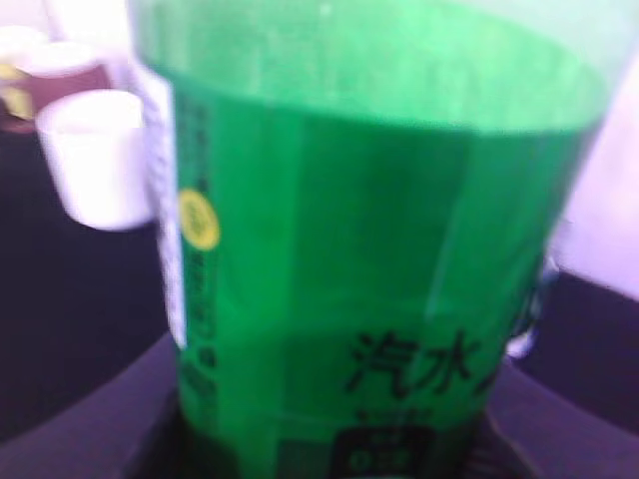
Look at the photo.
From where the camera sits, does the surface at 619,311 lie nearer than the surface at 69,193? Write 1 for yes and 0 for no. 1
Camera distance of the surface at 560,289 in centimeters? The z-distance from the camera to the surface at 560,289 is 33.6 centimetres.
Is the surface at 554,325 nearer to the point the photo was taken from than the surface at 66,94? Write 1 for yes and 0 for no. 1
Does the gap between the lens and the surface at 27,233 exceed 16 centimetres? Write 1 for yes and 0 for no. 1
